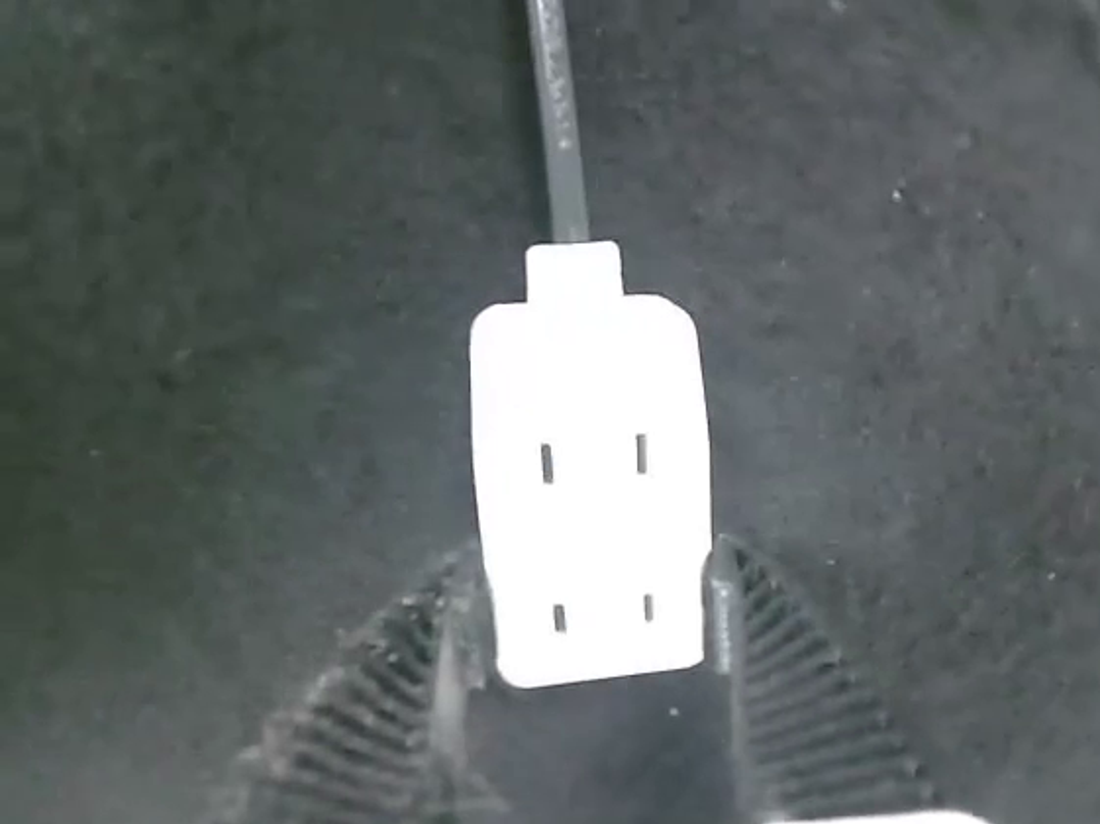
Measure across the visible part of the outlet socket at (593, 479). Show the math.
True span ≈ 5.9 cm
Endpoints: (572, 244), (611, 676)
Span in the image = √((611 − 572)² + (676 − 244)²) = 434 px
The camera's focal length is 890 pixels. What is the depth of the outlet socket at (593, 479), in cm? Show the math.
Depth = focal length × true span / span in the image = 890 × 5.9 / 434 = 12.1 cm
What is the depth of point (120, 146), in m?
0.11
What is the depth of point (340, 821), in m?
0.08
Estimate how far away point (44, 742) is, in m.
0.13
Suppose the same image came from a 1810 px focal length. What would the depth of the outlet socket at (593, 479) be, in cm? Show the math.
Depth = focal length × true span / span in the image = 1810 × 5.9 / 434 = 24.6 cm
